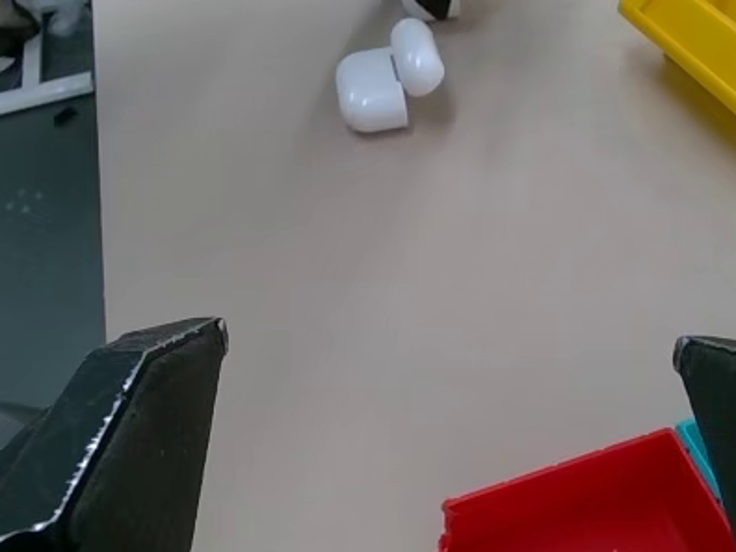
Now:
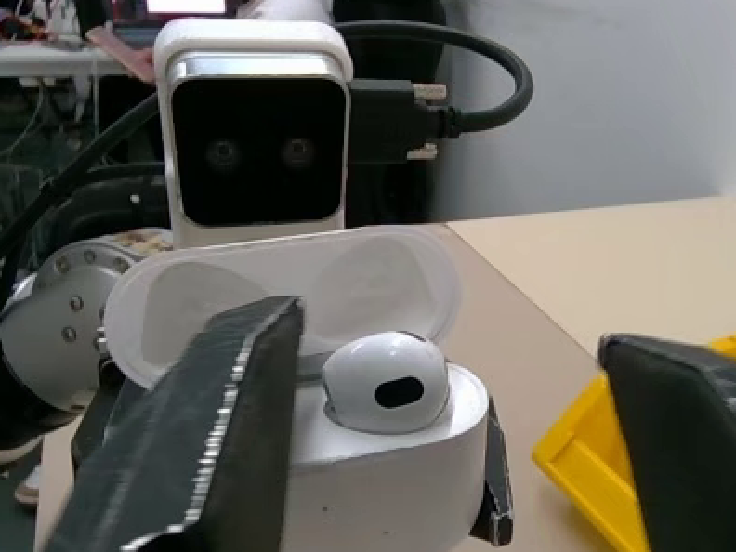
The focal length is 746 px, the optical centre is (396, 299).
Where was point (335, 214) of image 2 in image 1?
out of view
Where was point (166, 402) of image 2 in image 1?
on the gripper
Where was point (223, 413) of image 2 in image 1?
on the gripper
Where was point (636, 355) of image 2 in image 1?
on the gripper
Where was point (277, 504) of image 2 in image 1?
on the gripper
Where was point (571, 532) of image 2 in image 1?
[661, 88]
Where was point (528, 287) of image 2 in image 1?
out of view
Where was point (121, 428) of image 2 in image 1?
on the gripper
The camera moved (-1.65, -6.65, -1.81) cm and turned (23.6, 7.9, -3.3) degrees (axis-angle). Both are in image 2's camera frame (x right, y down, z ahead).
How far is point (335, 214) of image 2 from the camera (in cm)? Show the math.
Match in image 1: out of view, so can't triangulate
Depth by eye ≈ 18.9 cm
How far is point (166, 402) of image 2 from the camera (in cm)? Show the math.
Match in image 1: it moves with the camera, so can't triangulate
Depth by eye ≈ 6.9 cm
